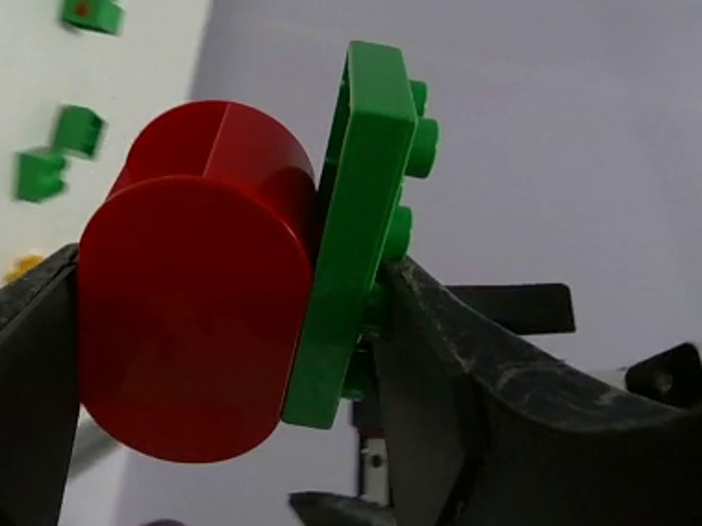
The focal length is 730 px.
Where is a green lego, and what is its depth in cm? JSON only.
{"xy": [380, 145], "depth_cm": 10.9}
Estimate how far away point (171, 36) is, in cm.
70.9
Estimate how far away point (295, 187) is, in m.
0.13
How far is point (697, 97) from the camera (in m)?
0.76
